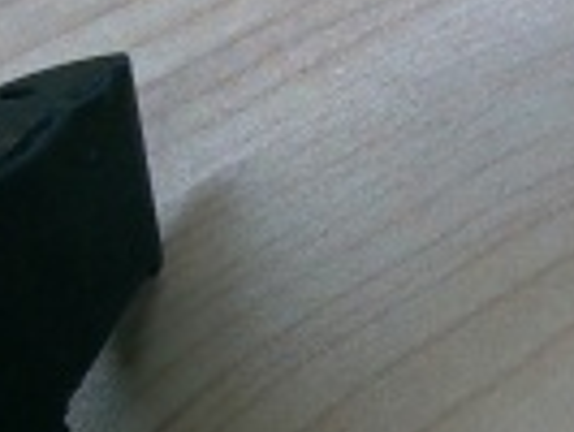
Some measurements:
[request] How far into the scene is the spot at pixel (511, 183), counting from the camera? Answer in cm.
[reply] 10.0
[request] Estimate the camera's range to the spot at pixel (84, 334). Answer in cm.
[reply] 8.5
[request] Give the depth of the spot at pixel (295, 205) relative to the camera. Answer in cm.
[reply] 10.5
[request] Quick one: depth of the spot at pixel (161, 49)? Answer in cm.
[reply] 11.4
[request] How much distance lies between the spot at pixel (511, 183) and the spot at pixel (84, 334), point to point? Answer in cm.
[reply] 4.5
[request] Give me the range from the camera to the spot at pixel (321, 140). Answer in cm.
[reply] 10.7
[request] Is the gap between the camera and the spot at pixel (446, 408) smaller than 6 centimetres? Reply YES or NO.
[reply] NO
